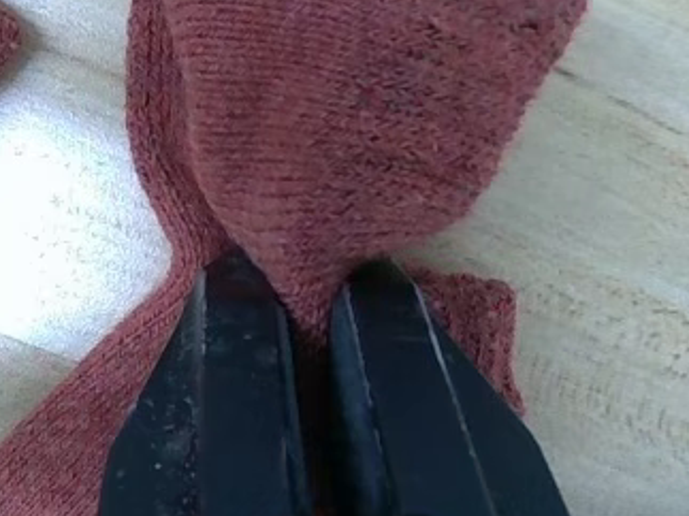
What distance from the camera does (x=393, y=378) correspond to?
0.231ft

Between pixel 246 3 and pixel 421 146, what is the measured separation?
0.02 m

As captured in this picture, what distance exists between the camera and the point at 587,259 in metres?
0.12

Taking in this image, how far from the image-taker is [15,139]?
99 millimetres

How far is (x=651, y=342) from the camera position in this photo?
122 mm

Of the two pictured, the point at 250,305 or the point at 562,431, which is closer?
the point at 250,305

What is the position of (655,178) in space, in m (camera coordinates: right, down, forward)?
(0.041, -0.011, 0.116)

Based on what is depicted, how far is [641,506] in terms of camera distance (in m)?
0.13

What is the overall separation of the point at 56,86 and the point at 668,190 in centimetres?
8.2

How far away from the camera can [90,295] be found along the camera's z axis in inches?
4.16

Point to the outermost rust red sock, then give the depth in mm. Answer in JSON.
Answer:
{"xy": [357, 75], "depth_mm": 73}

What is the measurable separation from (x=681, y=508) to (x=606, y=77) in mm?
62

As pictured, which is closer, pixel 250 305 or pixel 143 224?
pixel 250 305

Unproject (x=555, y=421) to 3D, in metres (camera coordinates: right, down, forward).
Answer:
(0.028, 0.022, 0.122)

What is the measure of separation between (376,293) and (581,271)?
0.164 feet

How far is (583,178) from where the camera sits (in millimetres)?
114

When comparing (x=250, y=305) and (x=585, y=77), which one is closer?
(x=250, y=305)

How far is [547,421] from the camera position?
0.399 ft
